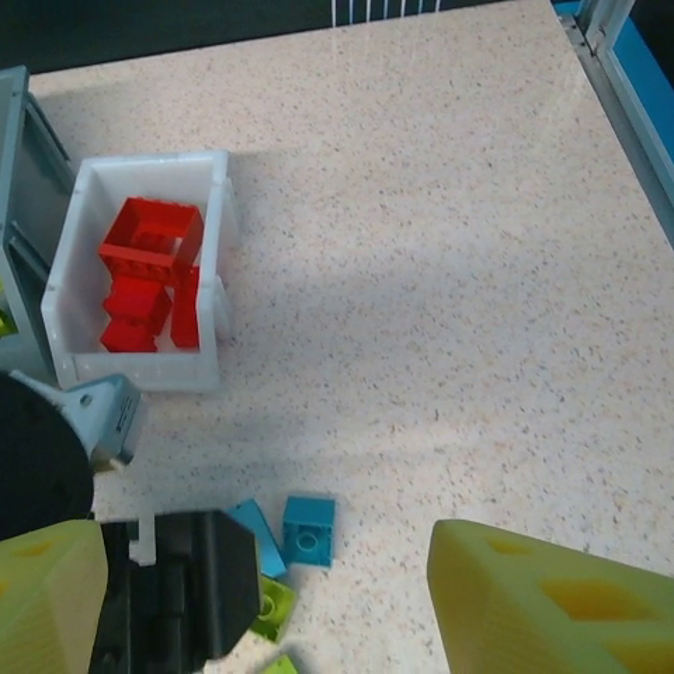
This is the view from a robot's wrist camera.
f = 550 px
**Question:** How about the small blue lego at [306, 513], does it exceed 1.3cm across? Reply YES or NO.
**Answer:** YES.

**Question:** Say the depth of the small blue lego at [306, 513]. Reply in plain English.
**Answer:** Approximately 34.6cm.

